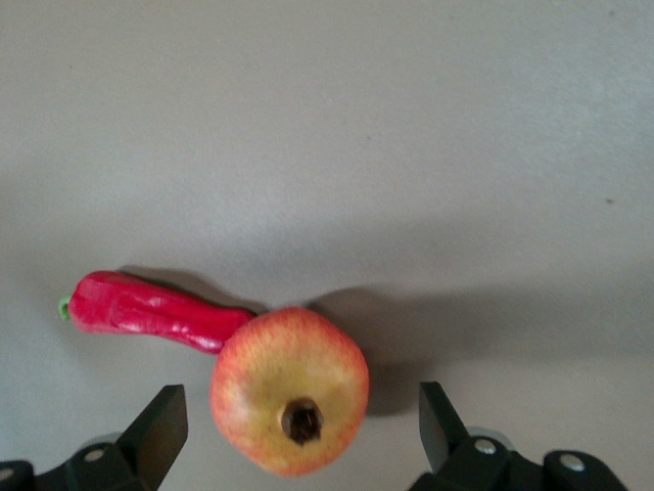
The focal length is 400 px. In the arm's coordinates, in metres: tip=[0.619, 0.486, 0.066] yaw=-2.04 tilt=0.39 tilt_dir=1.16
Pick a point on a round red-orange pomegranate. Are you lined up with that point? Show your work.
Round red-orange pomegranate: pixel (291, 391)
Where the gripper would land: (303, 391)
Gap right in the image ≈ -0.004 m
Gap up in the image ≈ 0.000 m
Image right, in the arm's axes = (cos(yaw), sin(yaw)) = (cos(-2.04), sin(-2.04)) = (-0.452, -0.892)
Image up, in the arm's axes = (-sin(yaw), cos(yaw)) = (0.892, -0.452)
Move = gap right × image right + gap up × image up = -0.004 × (-0.452, -0.892) + 0.000 × (0.892, -0.452) = (0.002, 0.004) m
Target = tip + move = (0.619, 0.486) + (0.002, 0.004) = (0.621, 0.490) m
Distance to move = √(0.002² + 0.004²) = 0.004 m
Lined up (within 0.02 m)? 0.004 < 0.02, so yes
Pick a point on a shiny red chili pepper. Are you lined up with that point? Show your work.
Shiny red chili pepper: pixel (154, 308)
Where the gripper would land: (303, 391)
Gap right in the image ≈ -0.108 m
Gap up in the image ≈ 0.016 m
Image right, in the arm's axes = (cos(yaw), sin(yaw)) = (cos(-2.04), sin(-2.04)) = (-0.452, -0.892)
Image up, in the arm's axes = (-sin(yaw), cos(yaw)) = (0.892, -0.452)
Move = gap right × image right + gap up × image up = -0.108 × (-0.452, -0.892) + 0.016 × (0.892, -0.452) = (0.063, 0.089) m
Target = tip + move = (0.619, 0.486) + (0.063, 0.089) = (0.682, 0.575) m
Distance to move = √(0.063² + 0.089²) = 0.109 m
Lined up (within 0.02 m)? 0.109 ≥ 0.02, so no
